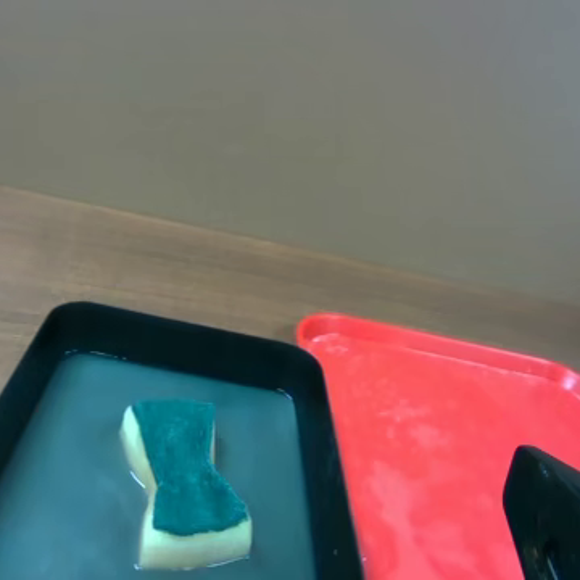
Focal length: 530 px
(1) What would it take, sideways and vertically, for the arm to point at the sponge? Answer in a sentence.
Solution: The alignment correction needed for the sponge in the gripper's frame is 2.2cm left and 13.4cm down.
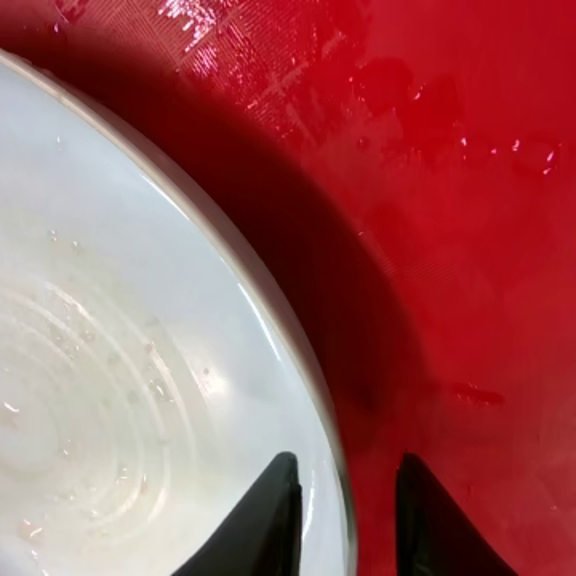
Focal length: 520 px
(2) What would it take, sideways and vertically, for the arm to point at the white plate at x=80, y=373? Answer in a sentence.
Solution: The alignment correction needed for the white plate in the gripper's frame is 6.0cm left and 0.5cm up.
